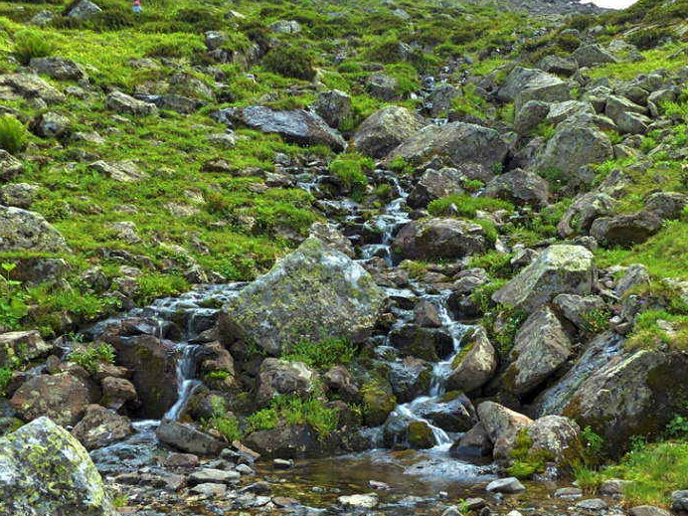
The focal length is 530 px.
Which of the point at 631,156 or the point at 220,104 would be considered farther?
the point at 220,104

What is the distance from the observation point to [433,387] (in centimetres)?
1405

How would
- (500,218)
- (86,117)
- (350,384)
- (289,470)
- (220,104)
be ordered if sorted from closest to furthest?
(289,470), (350,384), (500,218), (86,117), (220,104)

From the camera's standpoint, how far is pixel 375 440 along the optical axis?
12577mm

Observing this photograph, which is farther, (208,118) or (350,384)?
(208,118)

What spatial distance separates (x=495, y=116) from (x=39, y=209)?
26.0 m

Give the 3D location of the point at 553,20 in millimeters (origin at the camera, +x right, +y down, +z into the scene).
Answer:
(28116, -31604, 70859)

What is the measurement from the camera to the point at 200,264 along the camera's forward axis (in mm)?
18869

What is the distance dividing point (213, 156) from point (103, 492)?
2125cm

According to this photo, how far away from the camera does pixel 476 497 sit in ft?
29.7

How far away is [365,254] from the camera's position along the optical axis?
21.7 metres

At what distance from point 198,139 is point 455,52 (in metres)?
33.6

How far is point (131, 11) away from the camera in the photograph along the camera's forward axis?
49.9 meters

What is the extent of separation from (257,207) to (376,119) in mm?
12733

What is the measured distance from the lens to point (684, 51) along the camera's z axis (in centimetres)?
3469

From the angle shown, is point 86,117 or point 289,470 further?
point 86,117

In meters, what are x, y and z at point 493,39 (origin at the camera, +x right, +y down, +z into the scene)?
(15.45, -22.22, 54.75)

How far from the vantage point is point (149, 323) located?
15.1 metres

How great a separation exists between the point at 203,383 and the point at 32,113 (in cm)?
1798

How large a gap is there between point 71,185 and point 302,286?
37.5 feet

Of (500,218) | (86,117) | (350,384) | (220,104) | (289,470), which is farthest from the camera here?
(220,104)

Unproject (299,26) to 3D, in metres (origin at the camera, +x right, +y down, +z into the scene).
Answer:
(-4.24, -23.74, 57.84)

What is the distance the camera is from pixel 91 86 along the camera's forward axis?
31505mm
